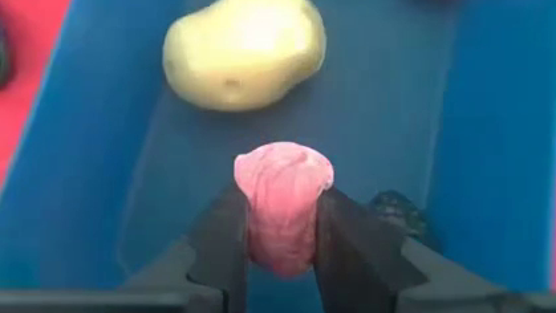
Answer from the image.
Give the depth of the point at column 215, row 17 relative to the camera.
About 14.5 centimeters
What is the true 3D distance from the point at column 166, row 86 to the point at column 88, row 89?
About 5.2 centimeters
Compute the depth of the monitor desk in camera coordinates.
Not in this picture
